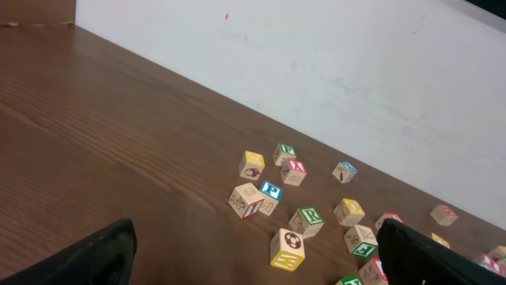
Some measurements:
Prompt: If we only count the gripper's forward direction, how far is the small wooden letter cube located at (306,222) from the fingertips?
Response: 181 mm

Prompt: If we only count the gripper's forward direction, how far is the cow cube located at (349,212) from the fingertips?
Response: 232 mm

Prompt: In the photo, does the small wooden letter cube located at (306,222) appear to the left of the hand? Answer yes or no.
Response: no

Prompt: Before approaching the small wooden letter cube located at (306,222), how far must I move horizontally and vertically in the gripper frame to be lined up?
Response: 66 mm to the right / 164 mm down

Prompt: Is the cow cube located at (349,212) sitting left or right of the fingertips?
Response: right

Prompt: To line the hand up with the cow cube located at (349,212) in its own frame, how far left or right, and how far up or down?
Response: 143 mm to the right / 193 mm down

